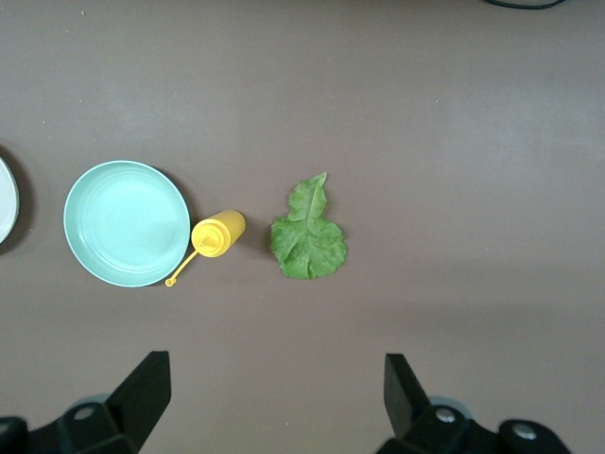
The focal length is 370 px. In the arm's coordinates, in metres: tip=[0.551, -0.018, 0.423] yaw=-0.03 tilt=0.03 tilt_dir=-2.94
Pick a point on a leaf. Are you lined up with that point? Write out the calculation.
Leaf: at (309, 248)
Spot straight below the gripper: (302, 234)
Offset right in the image ~ 0.011 m
Offset up in the image ~ -0.022 m
Image right, in the arm's axes = (cos(yaw), sin(yaw)) = (cos(-0.03), sin(-0.03)) = (1.000, -0.030)
Image up, in the arm's axes = (-sin(yaw), cos(yaw)) = (0.030, 1.000)
Move = offset right * image right + offset up * image up = 0.011 * (1.000, -0.030) + (-0.022) * (0.030, 1.000) = (0.010, -0.022) m
Goal = tip + move = (0.551, -0.018) + (0.010, -0.022) = (0.561, -0.040) m
Distance to move = sqrt(0.010**2 + (-0.022)**2) = 0.024 m
Lined up (within 0.02 m)? 0.024 >= 0.02, so no
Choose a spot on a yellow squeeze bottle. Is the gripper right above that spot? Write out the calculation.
Yellow squeeze bottle: at (215, 234)
Spot straight below the gripper: (302, 234)
Offset right in the image ~ -0.101 m
Offset up in the image ~ 0.021 m
Image right, in the arm's axes = (cos(yaw), sin(yaw)) = (cos(-0.03), sin(-0.03)) = (1.000, -0.030)
Image up, in the arm's axes = (-sin(yaw), cos(yaw)) = (0.030, 1.000)
Move = offset right * image right + offset up * image up = -0.101 * (1.000, -0.030) + 0.021 * (0.030, 1.000) = (-0.100, 0.024) m
Goal = tip + move = (0.551, -0.018) + (-0.100, 0.024) = (0.451, 0.006) m
Distance to move = sqrt((-0.100)**2 + 0.024**2) = 0.103 m
Lined up (within 0.02 m)? 0.103 >= 0.02, so no
